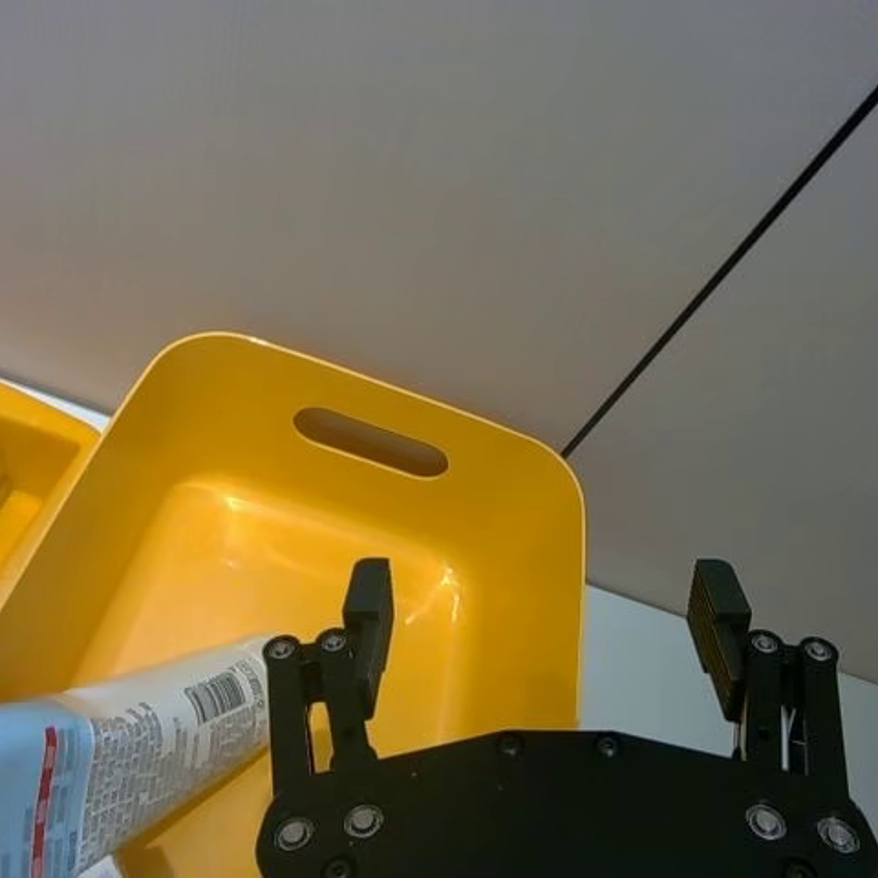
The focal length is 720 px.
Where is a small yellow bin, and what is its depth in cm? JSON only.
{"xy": [253, 467], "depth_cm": 38.7}
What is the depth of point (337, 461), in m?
0.38
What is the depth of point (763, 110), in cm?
21.7
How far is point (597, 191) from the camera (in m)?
0.25
